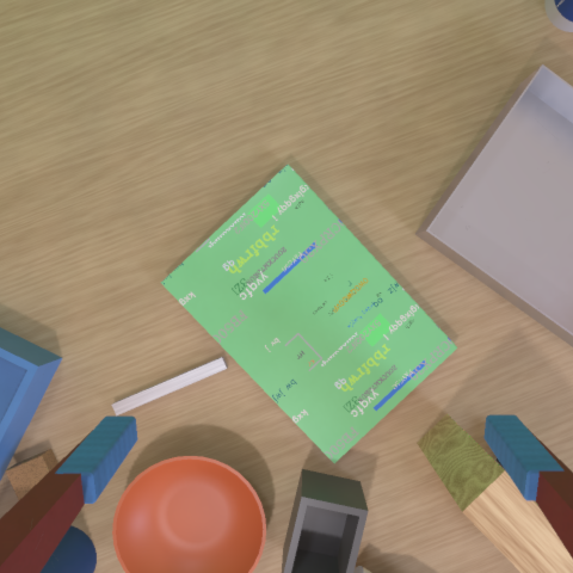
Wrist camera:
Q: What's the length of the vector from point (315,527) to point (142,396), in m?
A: 0.203
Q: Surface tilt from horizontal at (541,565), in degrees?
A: 0
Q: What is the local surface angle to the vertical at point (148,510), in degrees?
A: 57
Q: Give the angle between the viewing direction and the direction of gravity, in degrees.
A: 3
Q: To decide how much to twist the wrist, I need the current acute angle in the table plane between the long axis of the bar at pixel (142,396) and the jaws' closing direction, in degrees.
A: 23
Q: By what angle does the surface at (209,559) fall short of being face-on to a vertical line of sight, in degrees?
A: 32
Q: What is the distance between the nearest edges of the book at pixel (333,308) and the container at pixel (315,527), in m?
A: 0.017
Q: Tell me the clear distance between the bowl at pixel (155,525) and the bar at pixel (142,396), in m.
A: 0.055
